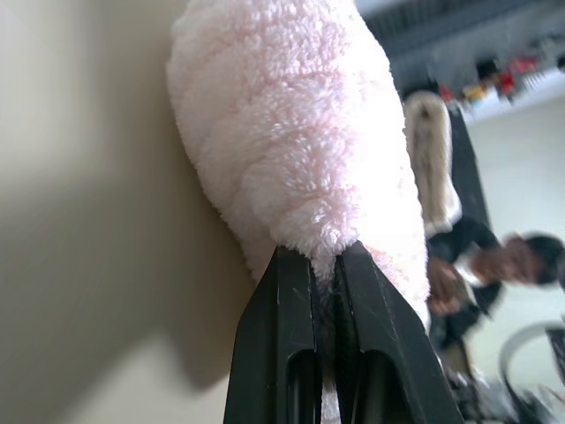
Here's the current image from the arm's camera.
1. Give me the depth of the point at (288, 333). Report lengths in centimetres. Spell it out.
six centimetres
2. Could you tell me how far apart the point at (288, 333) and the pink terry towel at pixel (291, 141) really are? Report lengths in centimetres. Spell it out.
four centimetres
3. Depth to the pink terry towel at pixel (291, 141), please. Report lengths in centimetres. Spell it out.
eight centimetres
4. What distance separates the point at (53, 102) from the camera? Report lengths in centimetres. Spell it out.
seven centimetres
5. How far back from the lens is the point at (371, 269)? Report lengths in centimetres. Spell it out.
seven centimetres
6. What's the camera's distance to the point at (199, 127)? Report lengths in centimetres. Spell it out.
eight centimetres
